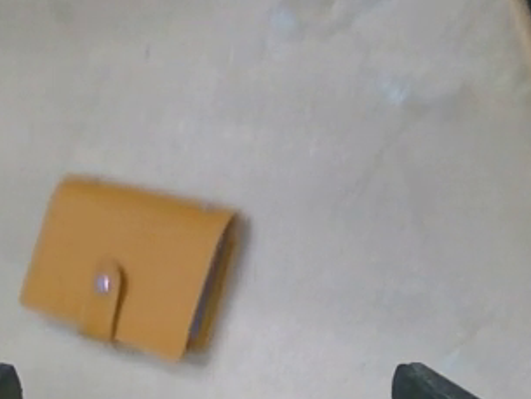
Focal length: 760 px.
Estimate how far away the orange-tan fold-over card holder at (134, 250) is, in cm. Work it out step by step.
Actual size ≈ 7.8 cm
Opposite edges: (108, 342), (149, 193)
Apparent size = √((149 − 108)² + (342 − 193)²) = 155 px
Depth = focal length × actual size / apparent size = 760 × 7.8 / 155 = 38.2 cm
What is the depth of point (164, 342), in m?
0.366
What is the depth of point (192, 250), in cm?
36.7
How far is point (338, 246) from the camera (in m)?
0.358
